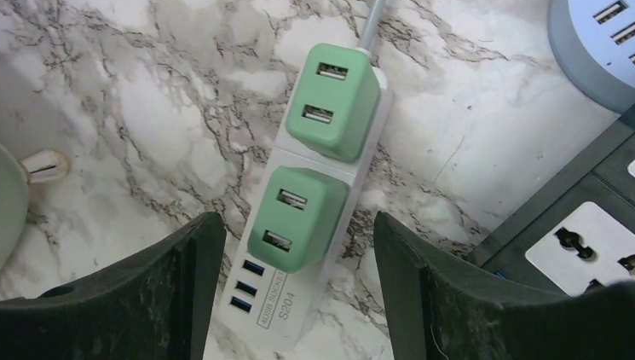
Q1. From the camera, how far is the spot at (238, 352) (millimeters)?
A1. Approximately 236 millimeters.

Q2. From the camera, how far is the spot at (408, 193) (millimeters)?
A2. Approximately 212 millimeters.

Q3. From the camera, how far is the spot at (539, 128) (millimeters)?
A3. Approximately 197 millimeters.

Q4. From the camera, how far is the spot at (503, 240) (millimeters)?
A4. Approximately 167 millimeters.

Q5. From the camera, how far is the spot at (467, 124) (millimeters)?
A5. Approximately 206 millimeters.

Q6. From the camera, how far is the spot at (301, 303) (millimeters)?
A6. Approximately 193 millimeters.

